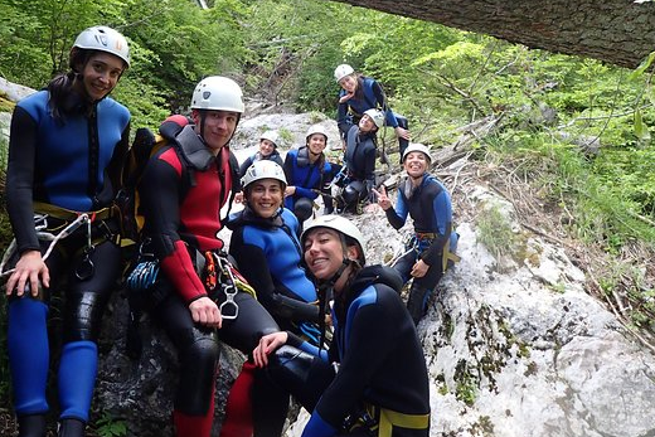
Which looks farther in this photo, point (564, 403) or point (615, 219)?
point (615, 219)

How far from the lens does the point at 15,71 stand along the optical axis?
739 cm

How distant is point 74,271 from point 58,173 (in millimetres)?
669

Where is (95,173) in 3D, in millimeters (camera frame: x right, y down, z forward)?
(-1606, -315, 3742)

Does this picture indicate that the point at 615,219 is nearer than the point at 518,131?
Yes

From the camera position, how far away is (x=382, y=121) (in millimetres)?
9179

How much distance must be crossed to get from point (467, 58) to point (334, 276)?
8.33 metres

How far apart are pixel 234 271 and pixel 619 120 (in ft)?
24.1

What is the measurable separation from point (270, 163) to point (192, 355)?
6.61ft

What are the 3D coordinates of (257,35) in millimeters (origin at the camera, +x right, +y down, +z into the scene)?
(-2631, -6891, 20235)

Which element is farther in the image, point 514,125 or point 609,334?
point 514,125

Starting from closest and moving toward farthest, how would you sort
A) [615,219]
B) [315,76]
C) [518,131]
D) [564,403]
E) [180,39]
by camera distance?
[564,403] → [615,219] → [518,131] → [180,39] → [315,76]

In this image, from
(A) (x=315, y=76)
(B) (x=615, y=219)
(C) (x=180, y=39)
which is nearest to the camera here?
(B) (x=615, y=219)

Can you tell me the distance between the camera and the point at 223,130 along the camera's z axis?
3898mm

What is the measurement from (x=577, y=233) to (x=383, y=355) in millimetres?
4921

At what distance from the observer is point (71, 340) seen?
333 centimetres

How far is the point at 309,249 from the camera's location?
364 cm

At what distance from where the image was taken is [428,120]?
1181 cm

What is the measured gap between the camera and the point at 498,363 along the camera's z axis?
5.77 metres

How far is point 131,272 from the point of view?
373 centimetres

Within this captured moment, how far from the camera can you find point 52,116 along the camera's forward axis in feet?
11.4

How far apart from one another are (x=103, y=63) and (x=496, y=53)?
26.0ft

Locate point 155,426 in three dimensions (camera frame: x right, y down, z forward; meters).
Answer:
(-1.21, 1.46, 3.84)
